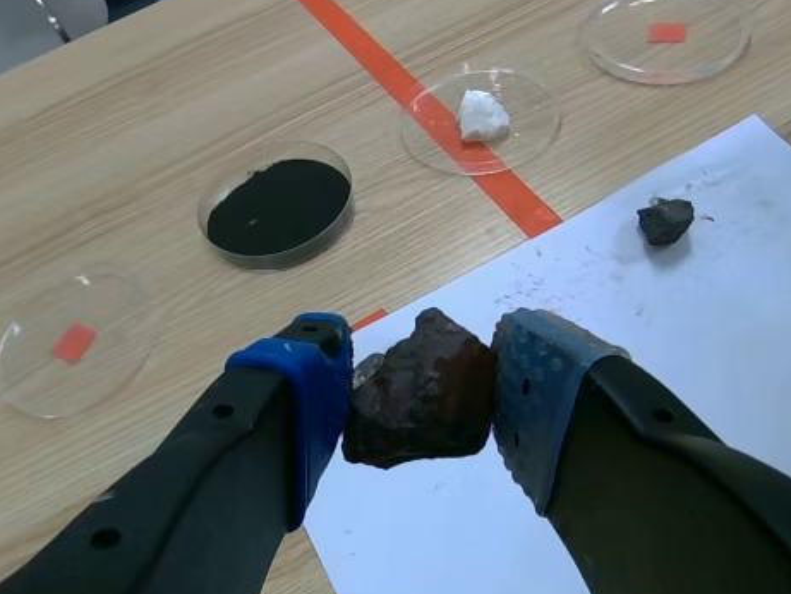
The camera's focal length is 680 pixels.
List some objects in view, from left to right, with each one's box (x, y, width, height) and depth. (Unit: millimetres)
- petri dish: [197, 141, 156, 129]; 382 mm
- black powder: [208, 160, 144, 96]; 381 mm
- petri dish: [402, 69, 159, 108]; 396 mm
- white rock: [458, 89, 53, 53]; 375 mm
- small black rock: [638, 197, 57, 50]; 308 mm

